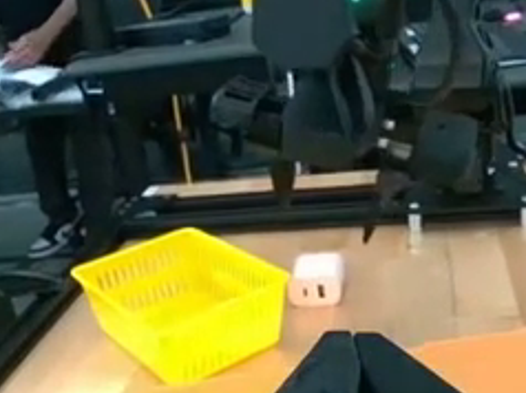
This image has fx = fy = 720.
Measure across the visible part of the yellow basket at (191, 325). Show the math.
Actual size ≈ 13.7 cm
Opposite edges: (109, 334), (279, 269)
Size in the image = √((279 - 109)² + (334 - 269)²) = 182 px
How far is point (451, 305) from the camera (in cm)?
56.4
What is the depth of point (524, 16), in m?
1.389
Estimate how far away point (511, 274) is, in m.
0.599
